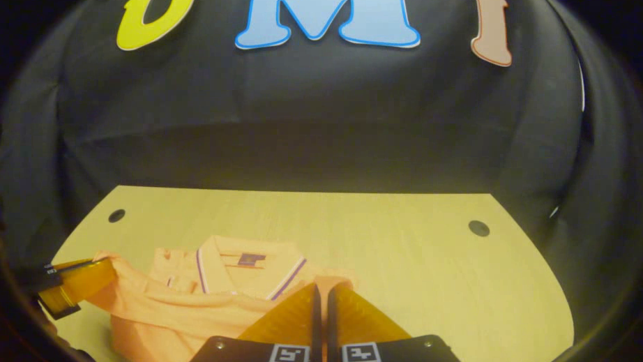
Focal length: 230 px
### What depth does the camera see the spot at pixel (252, 290) at? (in millimetres) Roughly is fine.
257

### please estimate depth for the spot at pixel (246, 46)
(in millimetres) Roughly is fine.
338

### The spot at pixel (227, 55) vs the spot at pixel (379, 194): is the first one farther from the camera? Reply YES or NO.
NO.

### So how far away from us is the spot at pixel (425, 326) in this picture? (in millimetres) Roughly is fine.
207

### How far are the spot at pixel (246, 46) and the spot at pixel (305, 323) from each other? (in millimetres) Roughly is fine.
470

### How far is the spot at pixel (305, 323) from where the picture was taken? (in millimetres) Roughly is fine.
88

### distance from camera to the spot at pixel (323, 155)? (in millimetres) Roughly is fine.
457

### What is the distance between the spot at pixel (379, 194) and the spot at pixel (252, 290), measured point to point? (in millimetres) Roughly is fine.
353

